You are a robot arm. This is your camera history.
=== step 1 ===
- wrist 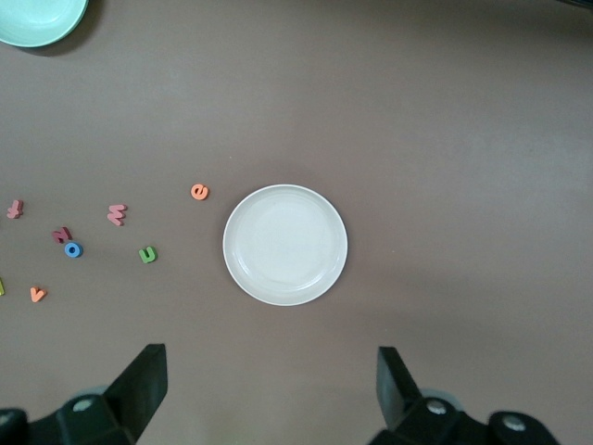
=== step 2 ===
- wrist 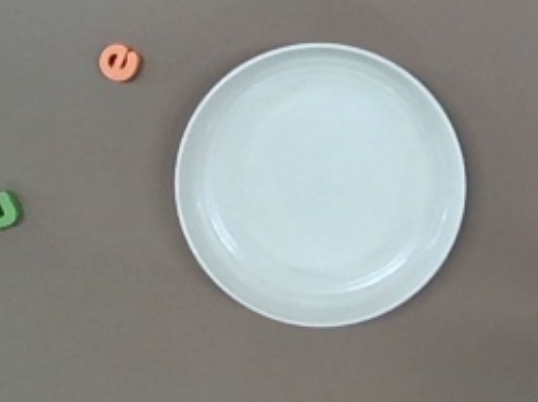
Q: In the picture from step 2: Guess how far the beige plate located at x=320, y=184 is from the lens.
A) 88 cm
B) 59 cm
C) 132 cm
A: B)
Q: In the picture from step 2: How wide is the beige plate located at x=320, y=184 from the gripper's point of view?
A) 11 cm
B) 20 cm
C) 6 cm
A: B)
